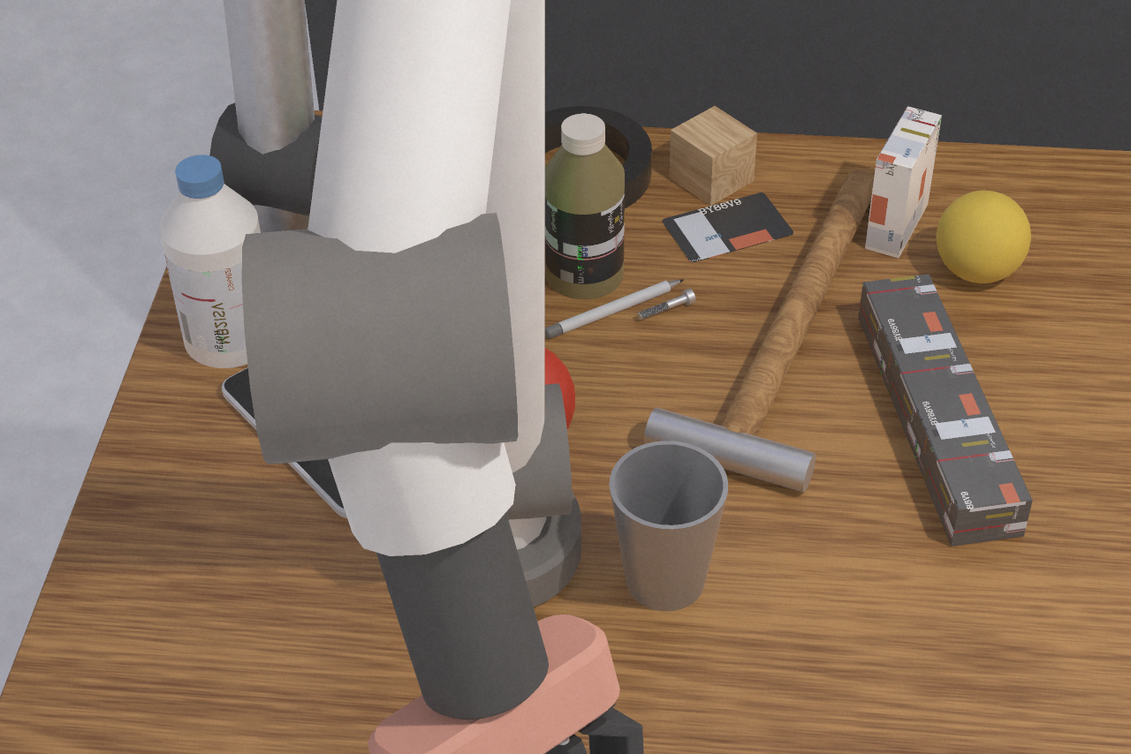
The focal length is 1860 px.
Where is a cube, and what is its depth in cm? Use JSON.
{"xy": [712, 155], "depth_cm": 139.3}
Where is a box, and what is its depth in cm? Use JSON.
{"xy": [944, 411], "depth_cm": 121.4}
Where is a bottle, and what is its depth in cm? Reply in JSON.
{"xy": [584, 212], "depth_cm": 129.3}
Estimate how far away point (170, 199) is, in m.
2.854
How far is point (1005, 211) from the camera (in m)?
1.314
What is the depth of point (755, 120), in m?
1.857
